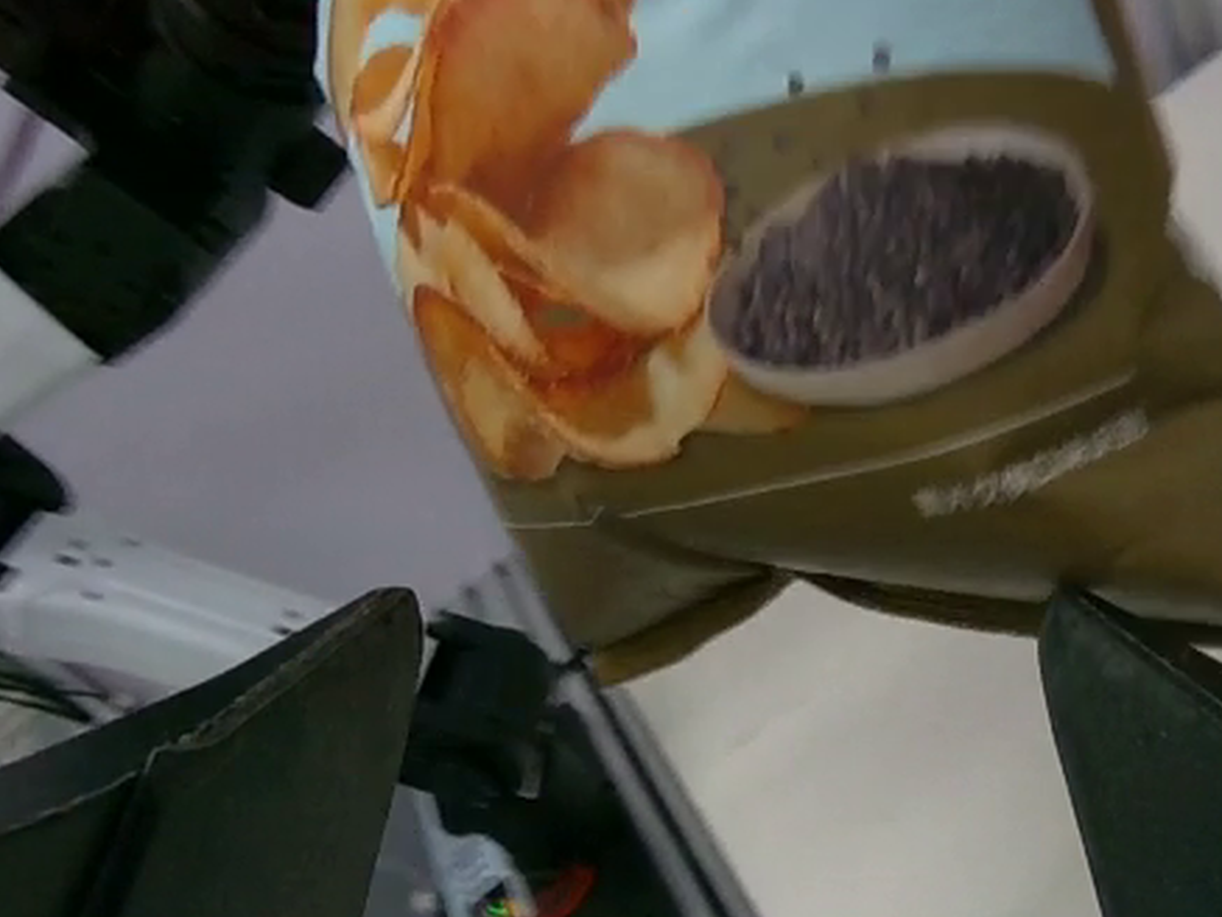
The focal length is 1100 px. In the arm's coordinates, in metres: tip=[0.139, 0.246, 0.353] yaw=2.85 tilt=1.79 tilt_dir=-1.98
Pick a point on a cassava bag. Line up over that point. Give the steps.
Cassava bag: pixel (686, 356)
Going straight down, the gripper lands at: (725, 615)
Gap right in the image ≈ 0.015 m, after correcting for the viewing angle (in raw pixels, the point is left of the landing spot)
Gap up in the image ≈ 0.003 m
Image right, in the arm's axes = (cos(yaw), sin(yaw)) = (cos(2.85), sin(2.85)) = (-0.958, 0.287)
Image up, in the arm's axes = (-sin(yaw), cos(yaw)) = (-0.287, -0.958)
Move = gap right * image right + gap up * image up = 0.015 * (-0.958, 0.287) + 0.003 * (-0.287, -0.958) = (-0.015, 0.001) m
Goal = tip + move = (0.139, 0.246) + (-0.015, 0.001) = (0.124, 0.247) m
Distance to move = sqrt((-0.015)^2 + 0.001^2) = 0.015 m
Lined up already (within 0.02 m)? 0.015 < 0.02, so yes
